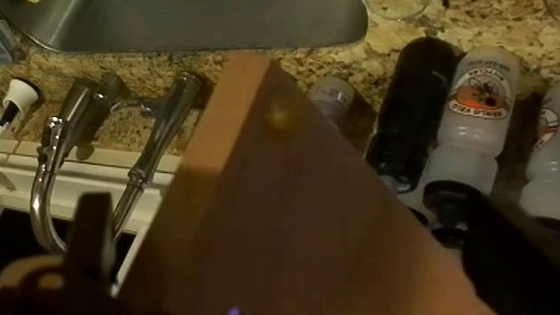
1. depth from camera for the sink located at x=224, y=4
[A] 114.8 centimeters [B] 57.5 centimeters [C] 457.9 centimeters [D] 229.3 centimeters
[A]
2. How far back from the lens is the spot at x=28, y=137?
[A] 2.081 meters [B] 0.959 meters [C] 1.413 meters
[C]
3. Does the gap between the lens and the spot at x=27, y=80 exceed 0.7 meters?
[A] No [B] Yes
[B]
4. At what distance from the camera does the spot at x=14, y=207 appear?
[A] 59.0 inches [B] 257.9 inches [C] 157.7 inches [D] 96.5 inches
[A]
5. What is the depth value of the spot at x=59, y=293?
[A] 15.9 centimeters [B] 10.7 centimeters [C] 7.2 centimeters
[B]
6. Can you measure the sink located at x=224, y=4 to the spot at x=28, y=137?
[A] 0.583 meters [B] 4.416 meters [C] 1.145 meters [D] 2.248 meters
[A]
